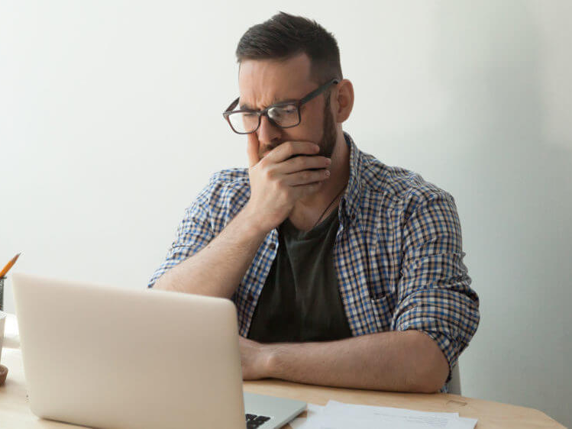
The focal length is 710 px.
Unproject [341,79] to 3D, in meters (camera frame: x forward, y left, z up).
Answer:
(1.81, -0.14, 0.34)

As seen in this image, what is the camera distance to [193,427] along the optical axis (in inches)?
39.6

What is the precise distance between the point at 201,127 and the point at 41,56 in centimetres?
73

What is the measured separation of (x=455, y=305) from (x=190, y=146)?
3.96 feet

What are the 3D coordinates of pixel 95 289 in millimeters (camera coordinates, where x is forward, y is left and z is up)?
(1009, 273, -108)

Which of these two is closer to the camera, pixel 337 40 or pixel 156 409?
pixel 156 409

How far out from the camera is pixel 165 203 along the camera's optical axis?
2.45m

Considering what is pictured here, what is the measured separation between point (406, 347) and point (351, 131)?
899 millimetres

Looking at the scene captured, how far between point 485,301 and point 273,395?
3.06 ft

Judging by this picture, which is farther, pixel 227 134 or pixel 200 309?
pixel 227 134

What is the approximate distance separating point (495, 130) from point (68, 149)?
1.53 meters

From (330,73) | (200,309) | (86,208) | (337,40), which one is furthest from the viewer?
(86,208)

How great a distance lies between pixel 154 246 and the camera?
2472mm

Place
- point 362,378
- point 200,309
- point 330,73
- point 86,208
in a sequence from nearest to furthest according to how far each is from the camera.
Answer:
point 200,309 → point 362,378 → point 330,73 → point 86,208

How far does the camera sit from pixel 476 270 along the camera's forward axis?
6.55ft

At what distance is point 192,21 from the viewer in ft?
7.71

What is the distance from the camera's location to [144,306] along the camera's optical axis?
99cm

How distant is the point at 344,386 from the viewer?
134cm

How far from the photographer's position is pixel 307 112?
1.68 meters

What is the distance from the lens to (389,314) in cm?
167

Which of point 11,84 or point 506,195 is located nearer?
point 506,195

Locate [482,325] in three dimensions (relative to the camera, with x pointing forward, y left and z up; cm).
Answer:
(202, -56, -32)

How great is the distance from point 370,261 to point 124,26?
4.38ft
